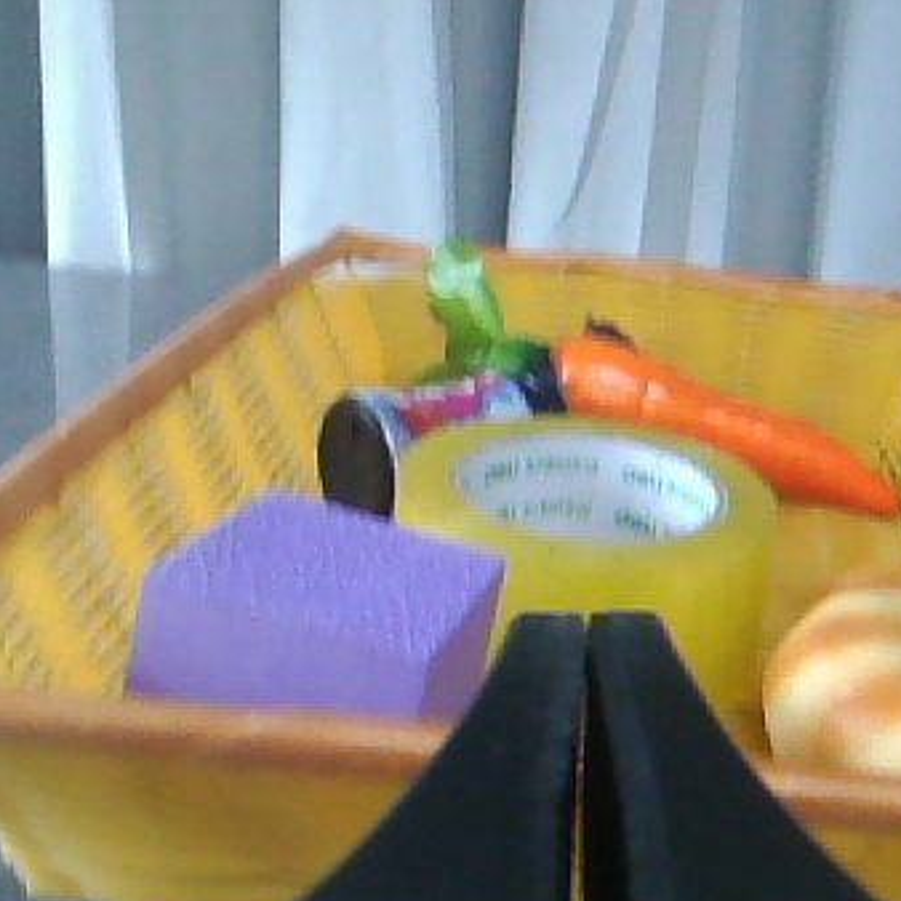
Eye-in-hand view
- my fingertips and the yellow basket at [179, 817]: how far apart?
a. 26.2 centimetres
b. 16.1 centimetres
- b
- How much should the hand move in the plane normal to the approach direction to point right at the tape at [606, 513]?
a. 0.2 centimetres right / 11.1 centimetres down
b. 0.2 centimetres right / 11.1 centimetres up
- a
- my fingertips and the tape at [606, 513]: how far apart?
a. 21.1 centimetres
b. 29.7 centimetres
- b
